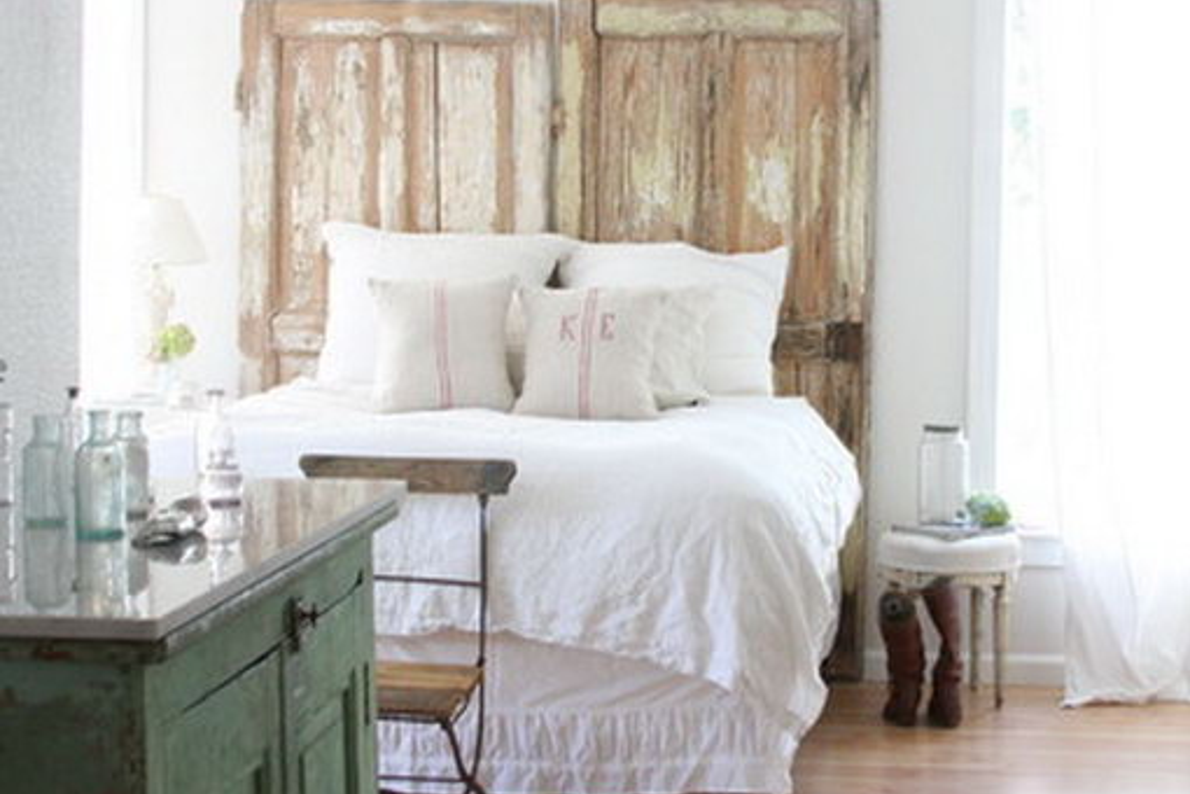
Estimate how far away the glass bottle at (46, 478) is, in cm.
228.3
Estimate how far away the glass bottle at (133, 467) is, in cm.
244.1
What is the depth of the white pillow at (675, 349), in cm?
559.4
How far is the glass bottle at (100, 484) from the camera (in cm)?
232.0
